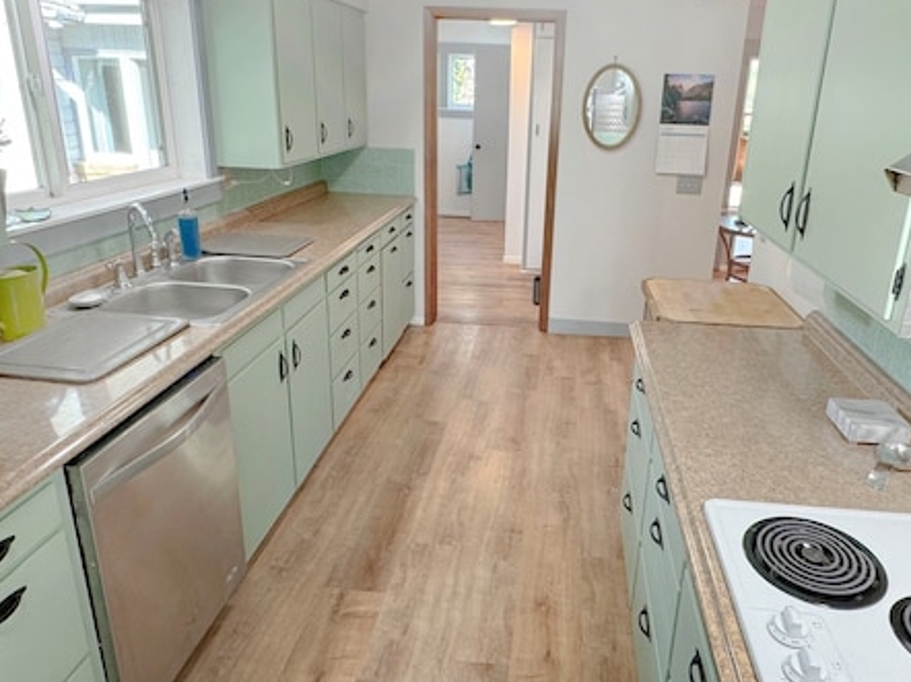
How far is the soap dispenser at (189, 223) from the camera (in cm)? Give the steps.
Endpoints: (184, 188), (191, 260)
Real span ≈ 30.7 cm
Apparent span = sqrt((191 - 184)^2 + (260 - 188)^2) = 72 px
Focal length ≈ 630 px
Depth = focal length * real span / apparent span = 630 * 30.7 / 72 = 268.6 cm
